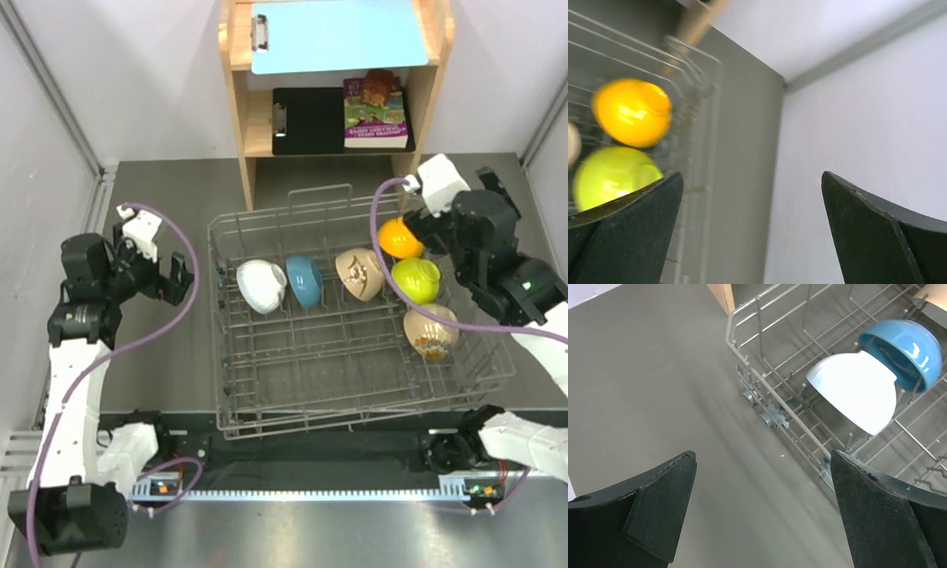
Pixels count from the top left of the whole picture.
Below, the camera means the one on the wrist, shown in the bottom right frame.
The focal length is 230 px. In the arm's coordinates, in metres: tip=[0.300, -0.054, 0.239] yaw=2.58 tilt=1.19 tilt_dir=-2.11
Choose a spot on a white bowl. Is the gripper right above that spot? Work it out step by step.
White bowl: at (856, 390)
Spot straight below the gripper: (770, 482)
Error right in the picture ~ 0.103 m
Error up in the picture ~ 0.094 m
Picture right, in the arm's axes = (cos(yaw), sin(yaw)) = (cos(2.58), sin(2.58)) = (-0.846, 0.533)
Picture up, in the arm's axes = (-sin(yaw), cos(yaw)) = (-0.533, -0.846)
Move = error right * picture right + error up * picture up = 0.103 * (-0.846, 0.533) + 0.094 * (-0.533, -0.846) = (-0.137, -0.025) m
New position = tip + move = (0.300, -0.054) + (-0.137, -0.025) = (0.163, -0.079) m
Length of the move = sqrt((-0.137)**2 + (-0.025)**2) = 0.139 m
Lined up (within 0.02 m)? 0.139 >= 0.02, so no
